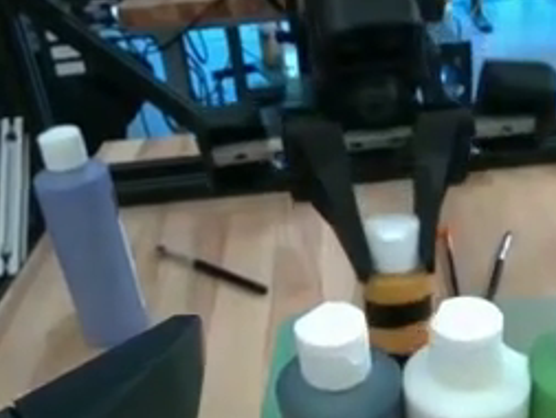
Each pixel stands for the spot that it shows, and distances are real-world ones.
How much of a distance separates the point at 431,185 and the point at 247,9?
1.426 meters

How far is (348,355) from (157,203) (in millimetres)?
523

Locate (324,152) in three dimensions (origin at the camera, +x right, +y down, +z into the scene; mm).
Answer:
(24, -27, 348)

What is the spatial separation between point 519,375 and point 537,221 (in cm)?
39.1

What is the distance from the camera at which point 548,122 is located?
0.364 meters

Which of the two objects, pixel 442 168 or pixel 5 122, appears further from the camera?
pixel 5 122

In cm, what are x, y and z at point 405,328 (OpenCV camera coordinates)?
(6.2, 5.7, 33.7)

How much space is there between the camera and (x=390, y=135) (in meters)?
0.371

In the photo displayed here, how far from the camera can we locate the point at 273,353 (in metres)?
0.508

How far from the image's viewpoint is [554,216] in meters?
0.623

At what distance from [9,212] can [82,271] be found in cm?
21.3

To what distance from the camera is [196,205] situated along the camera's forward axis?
74.1 centimetres

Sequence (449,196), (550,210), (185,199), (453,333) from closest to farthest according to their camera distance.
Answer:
1. (453,333)
2. (550,210)
3. (449,196)
4. (185,199)

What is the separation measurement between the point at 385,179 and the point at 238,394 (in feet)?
1.085

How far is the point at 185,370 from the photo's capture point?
97 millimetres

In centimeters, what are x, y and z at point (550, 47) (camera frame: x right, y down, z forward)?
(141.6, -83.8, 358.4)

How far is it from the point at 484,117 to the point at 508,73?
0.086 feet

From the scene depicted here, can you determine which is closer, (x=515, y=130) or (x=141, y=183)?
(x=515, y=130)

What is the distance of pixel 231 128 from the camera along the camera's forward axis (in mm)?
366

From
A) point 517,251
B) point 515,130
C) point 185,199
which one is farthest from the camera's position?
point 185,199

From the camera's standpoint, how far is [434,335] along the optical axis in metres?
0.254

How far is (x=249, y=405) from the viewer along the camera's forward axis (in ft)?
1.539

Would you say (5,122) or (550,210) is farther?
(5,122)
